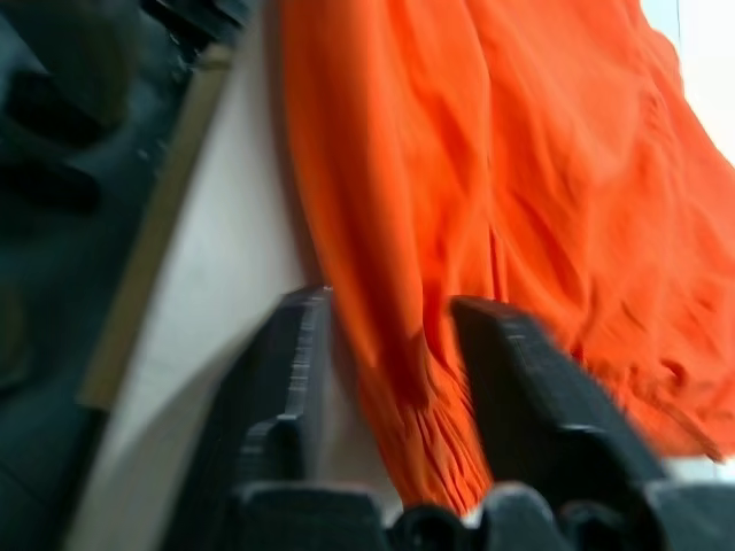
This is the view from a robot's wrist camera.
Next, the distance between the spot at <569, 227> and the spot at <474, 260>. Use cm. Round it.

4 centimetres

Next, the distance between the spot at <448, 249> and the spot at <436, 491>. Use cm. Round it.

6 centimetres

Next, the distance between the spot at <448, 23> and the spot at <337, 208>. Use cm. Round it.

6 centimetres

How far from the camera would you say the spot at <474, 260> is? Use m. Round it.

0.12 metres

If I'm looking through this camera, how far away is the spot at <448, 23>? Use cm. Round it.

12 centimetres

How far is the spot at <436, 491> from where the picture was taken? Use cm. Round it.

11 centimetres

